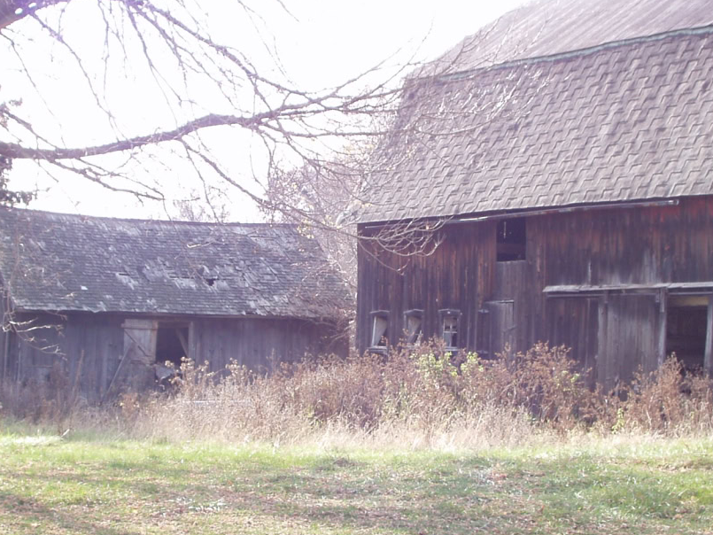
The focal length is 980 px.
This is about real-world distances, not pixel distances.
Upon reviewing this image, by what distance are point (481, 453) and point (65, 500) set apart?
4877mm

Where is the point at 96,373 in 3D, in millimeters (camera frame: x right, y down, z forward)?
(-6777, 2756, 25308)

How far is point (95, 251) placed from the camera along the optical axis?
27227 millimetres

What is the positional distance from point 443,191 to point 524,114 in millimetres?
2240

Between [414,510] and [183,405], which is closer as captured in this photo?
[414,510]

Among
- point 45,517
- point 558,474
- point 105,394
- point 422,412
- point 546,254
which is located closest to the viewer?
point 45,517

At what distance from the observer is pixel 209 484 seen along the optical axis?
9384 millimetres

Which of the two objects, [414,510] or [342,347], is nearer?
[414,510]

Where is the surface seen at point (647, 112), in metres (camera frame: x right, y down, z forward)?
(5.21, -2.78, 17.70)

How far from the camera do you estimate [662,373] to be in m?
15.2

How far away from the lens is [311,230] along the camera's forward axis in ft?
39.2

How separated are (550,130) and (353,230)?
19.5 feet

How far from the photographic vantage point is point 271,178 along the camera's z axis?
30.1ft

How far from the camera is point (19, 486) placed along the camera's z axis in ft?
29.5

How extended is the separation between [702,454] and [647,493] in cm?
218

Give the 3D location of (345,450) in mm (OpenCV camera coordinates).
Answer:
(-131, 2227, 11955)

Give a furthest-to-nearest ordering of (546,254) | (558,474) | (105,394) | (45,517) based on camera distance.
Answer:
(105,394) → (546,254) → (558,474) → (45,517)

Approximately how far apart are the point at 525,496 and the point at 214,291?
19.2 metres

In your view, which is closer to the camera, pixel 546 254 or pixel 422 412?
pixel 422 412

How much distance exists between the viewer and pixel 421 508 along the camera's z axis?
8467 millimetres

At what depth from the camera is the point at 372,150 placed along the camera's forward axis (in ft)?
31.9

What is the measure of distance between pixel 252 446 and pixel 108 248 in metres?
16.7

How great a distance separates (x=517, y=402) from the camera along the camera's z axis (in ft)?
50.1
